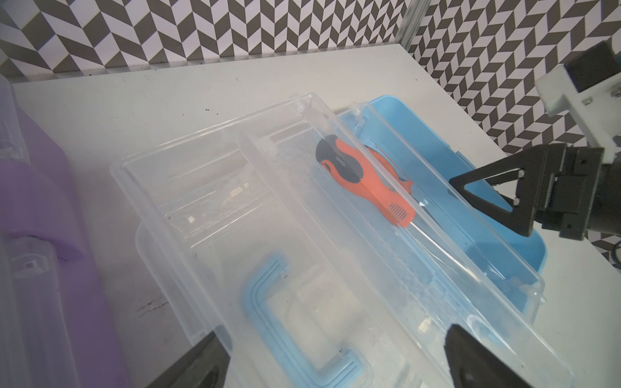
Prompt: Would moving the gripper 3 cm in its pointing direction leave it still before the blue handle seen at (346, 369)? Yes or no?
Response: Yes.

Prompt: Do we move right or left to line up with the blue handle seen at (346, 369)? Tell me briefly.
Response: Looks like right.

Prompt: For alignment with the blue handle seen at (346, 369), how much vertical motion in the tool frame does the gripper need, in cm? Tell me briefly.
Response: Approximately 13.7 cm down.

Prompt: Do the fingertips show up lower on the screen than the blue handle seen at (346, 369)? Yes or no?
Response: No.

